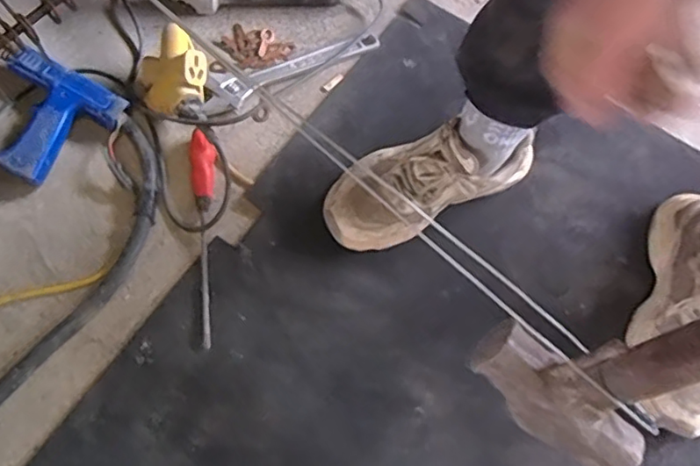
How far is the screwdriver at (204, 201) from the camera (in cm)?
68.7
